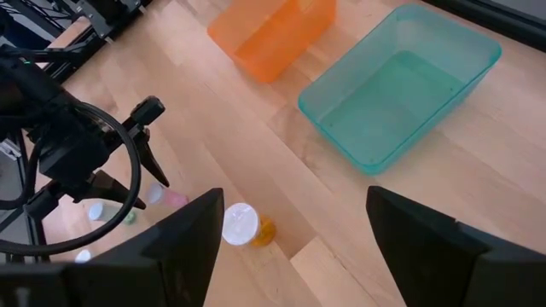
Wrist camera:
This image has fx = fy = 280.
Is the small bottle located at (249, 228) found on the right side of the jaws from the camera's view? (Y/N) N
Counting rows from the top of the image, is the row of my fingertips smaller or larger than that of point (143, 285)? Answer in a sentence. The row number is smaller for the fingertips.
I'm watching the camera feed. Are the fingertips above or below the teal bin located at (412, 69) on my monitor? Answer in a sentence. In the camera image, the fingertips are below the teal bin located at (412, 69).
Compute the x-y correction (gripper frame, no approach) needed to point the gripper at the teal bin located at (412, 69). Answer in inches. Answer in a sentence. Aligning the claw with the teal bin located at (412, 69) in the gripper's frame takes 7.0 inches right and 1.2 inches up.
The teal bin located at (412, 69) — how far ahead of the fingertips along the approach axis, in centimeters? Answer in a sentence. The gripper's remaining advance to be level with the teal bin located at (412, 69) is 29.1 centimeters.
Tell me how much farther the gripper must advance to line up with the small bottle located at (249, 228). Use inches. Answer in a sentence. The fingertips would come level with the small bottle located at (249, 228) after a forward move of 6.0 inches.
